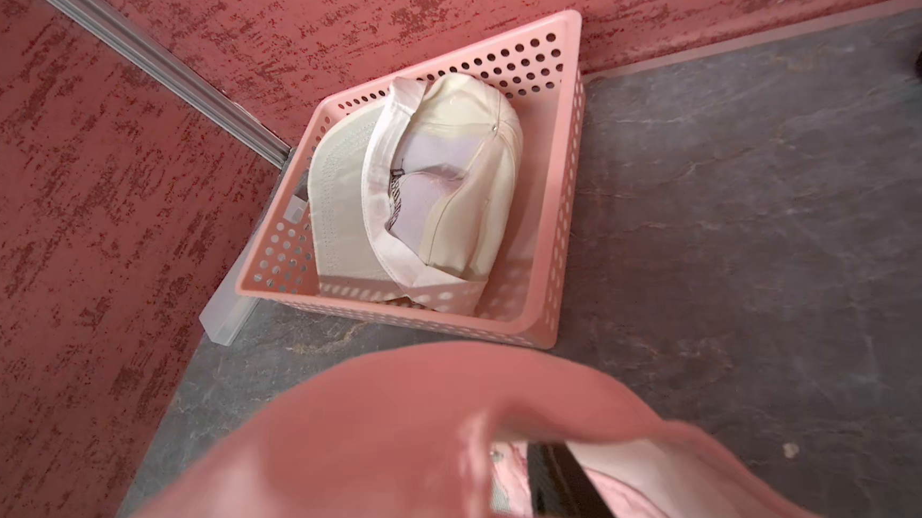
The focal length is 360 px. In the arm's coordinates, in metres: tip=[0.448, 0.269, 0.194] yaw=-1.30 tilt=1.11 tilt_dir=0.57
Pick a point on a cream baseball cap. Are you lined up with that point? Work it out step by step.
Cream baseball cap: pixel (449, 191)
Going straight down, the gripper lands at: (603, 472)
Gap right in the picture ≈ -0.061 m
Gap up in the picture ≈ 0.172 m
Picture right, in the arm's axes = (cos(yaw), sin(yaw)) = (cos(-1.30), sin(-1.30)) = (0.267, -0.964)
Picture up, in the arm's axes = (-sin(yaw), cos(yaw)) = (0.964, 0.267)
Move = gap right × picture right + gap up × picture up = -0.061 × (0.267, -0.964) + 0.172 × (0.964, 0.267) = (0.150, 0.105) m
Target = tip + move = (0.448, 0.269) + (0.150, 0.105) = (0.598, 0.374) m
Length of the move = √(0.150² + 0.105²) = 0.183 m
Lined up (within 0.02 m)? 0.183 ≥ 0.02, so no
